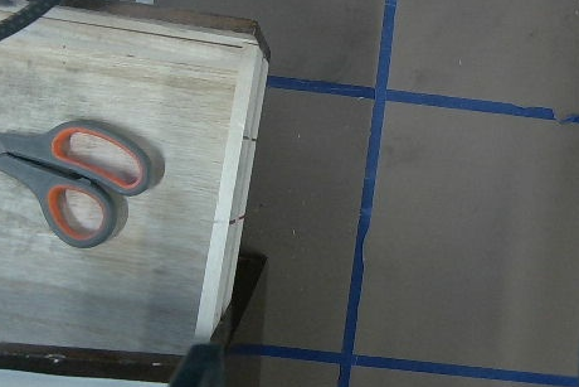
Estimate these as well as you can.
L/R offset from the gripper to the scissors = 205 millimetres left
the scissors offset from the fingertips along pointing direction = 222 millimetres
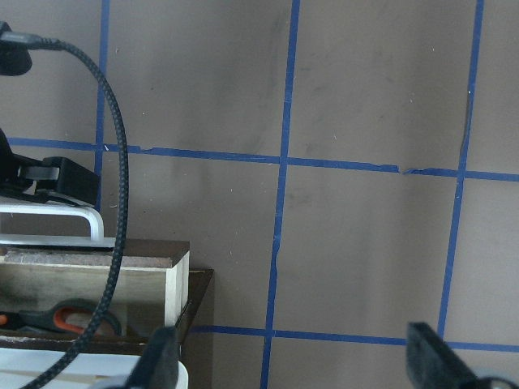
L/R offset from the gripper to the scissors = 211 millimetres left
the scissors offset from the fingertips along pointing direction = 215 millimetres
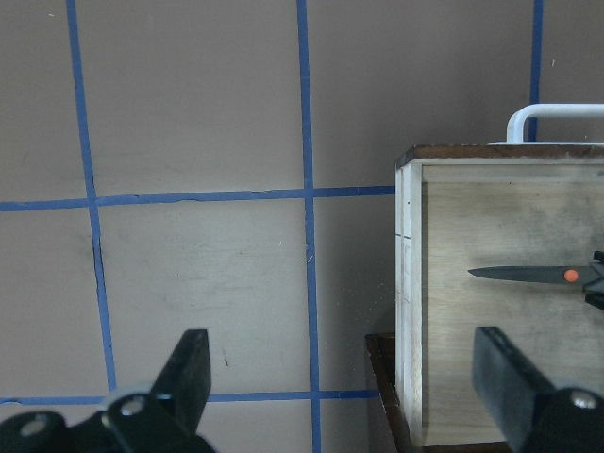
L/R offset from the gripper to the scissors = 213 millimetres right
the scissors offset from the fingertips along pointing direction = 201 millimetres
